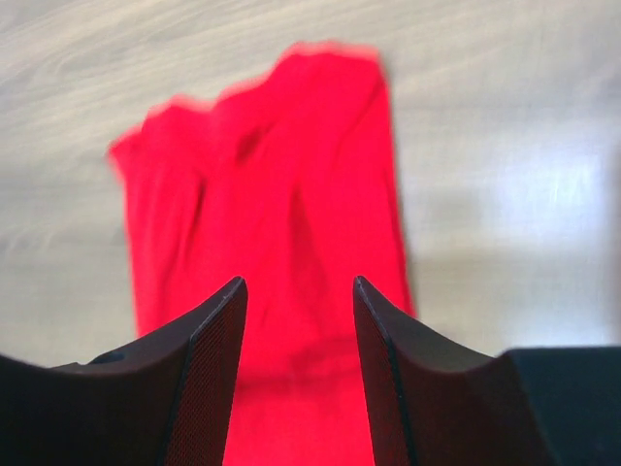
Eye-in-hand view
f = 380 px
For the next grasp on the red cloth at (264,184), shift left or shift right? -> left
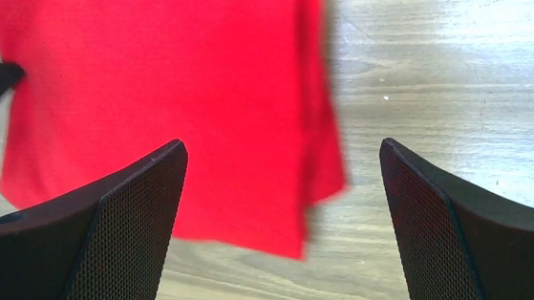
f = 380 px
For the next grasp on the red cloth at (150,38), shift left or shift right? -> left
